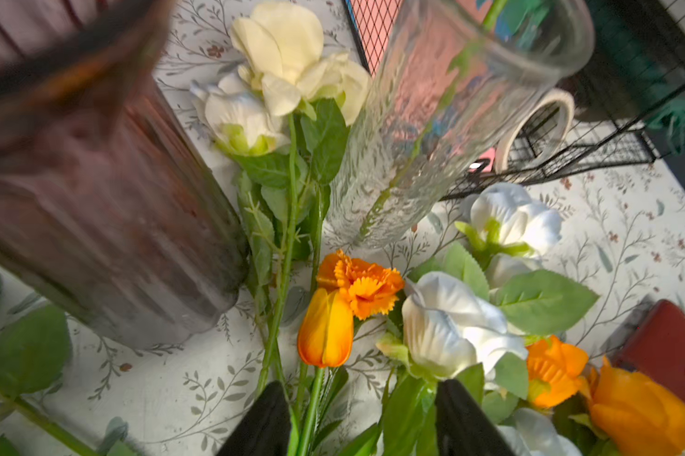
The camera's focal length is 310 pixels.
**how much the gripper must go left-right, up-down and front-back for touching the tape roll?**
About 20.8 cm right, 0.0 cm up and 30.7 cm forward.

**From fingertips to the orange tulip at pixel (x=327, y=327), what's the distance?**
The gap is 8.9 cm.

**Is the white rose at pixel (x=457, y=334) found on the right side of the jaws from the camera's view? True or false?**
True.

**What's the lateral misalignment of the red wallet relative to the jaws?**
My estimate is 29.1 cm right.

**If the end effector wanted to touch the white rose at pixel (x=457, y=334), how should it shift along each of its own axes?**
Using the gripper's own axes, the move from the fingertips to the white rose at pixel (x=457, y=334) is 5.0 cm right, 3.2 cm down and 5.4 cm forward.

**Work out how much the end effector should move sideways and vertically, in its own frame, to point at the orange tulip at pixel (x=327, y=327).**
Aligning the claw with the orange tulip at pixel (x=327, y=327) in the gripper's own frame takes 1.8 cm left and 4.7 cm down.

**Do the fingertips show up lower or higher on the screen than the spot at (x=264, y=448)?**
In the picture, the fingertips appear higher than the spot at (x=264, y=448).

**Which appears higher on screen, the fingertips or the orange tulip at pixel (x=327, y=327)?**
In the picture, the orange tulip at pixel (x=327, y=327) appears higher than the fingertips.

